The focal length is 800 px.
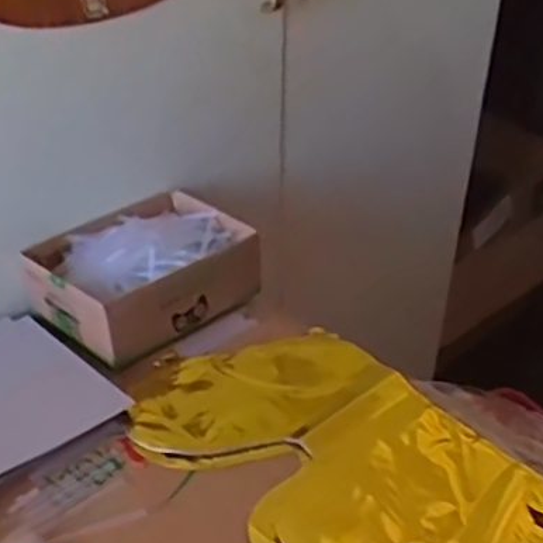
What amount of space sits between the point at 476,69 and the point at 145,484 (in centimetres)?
94.9

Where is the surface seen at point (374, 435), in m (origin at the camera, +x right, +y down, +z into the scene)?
(0.086, 0.137, 0.647)

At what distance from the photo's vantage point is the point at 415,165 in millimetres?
1449

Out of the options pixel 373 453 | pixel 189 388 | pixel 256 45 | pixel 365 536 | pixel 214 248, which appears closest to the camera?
pixel 365 536

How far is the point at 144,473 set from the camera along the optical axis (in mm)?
620

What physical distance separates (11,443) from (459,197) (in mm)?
1029

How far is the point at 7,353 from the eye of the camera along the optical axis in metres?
0.711

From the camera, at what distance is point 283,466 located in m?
0.619

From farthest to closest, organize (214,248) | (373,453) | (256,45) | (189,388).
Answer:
(256,45)
(214,248)
(189,388)
(373,453)

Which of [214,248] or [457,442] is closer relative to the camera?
[457,442]

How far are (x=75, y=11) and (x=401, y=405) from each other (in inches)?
16.58

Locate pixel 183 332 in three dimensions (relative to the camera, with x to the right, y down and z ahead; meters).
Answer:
(-0.081, 0.060, 0.761)

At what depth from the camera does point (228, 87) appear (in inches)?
37.47

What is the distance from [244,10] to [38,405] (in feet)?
1.515

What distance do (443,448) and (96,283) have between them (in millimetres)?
341

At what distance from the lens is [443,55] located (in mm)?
1318

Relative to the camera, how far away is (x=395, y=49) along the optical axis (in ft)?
4.389

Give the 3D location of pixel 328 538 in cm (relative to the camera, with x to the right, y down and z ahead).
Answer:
(4.1, 19.4, 55.9)

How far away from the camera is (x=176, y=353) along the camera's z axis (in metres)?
0.742

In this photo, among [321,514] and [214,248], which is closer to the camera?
[321,514]

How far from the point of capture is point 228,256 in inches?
30.35

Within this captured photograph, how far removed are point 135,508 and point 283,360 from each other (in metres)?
0.201
